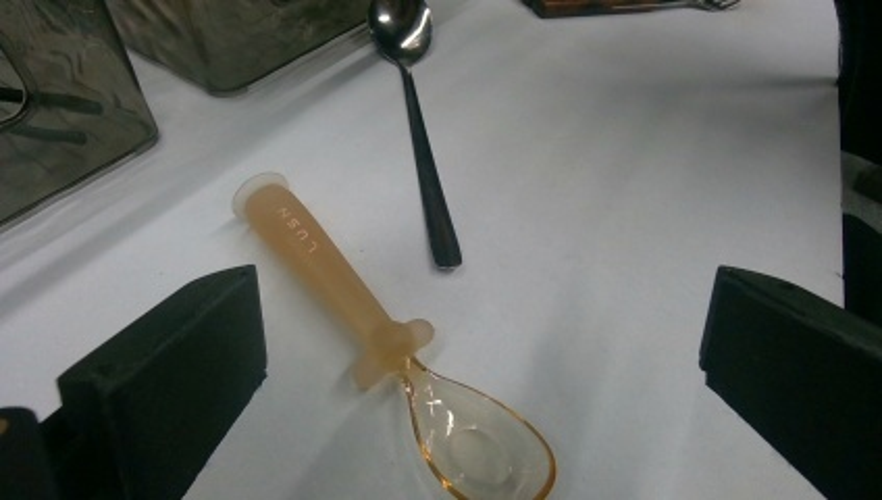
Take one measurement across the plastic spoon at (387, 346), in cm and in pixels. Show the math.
True size ~ 2.4 cm
Edges: (353, 381), (412, 322)
Apparent size = sqrt((412 - 353)**2 + (381 - 322)**2) = 83 px
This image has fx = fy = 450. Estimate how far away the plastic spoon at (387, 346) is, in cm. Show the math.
Distance = focal length * true size / apparent size = 450 * 2.4 / 83 = 13.0 cm
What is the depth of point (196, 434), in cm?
6.4
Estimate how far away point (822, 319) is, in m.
0.07
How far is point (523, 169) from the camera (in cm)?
20.3
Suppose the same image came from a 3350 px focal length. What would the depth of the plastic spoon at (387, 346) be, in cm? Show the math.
Distance = focal length * true size / apparent size = 3350 * 2.4 / 83 = 96.9 cm
